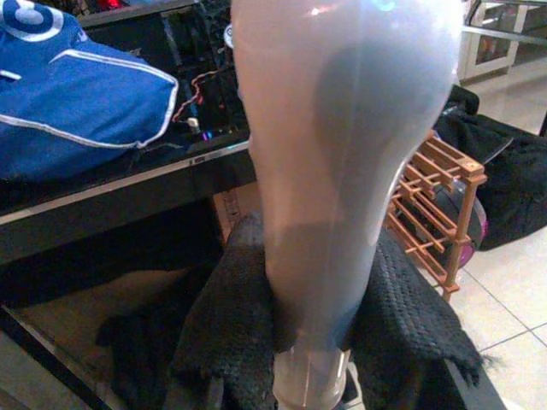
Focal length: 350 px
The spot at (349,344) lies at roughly 8 cm from the camera.
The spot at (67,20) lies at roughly 52 cm from the camera.
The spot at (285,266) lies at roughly 6 cm from the camera.
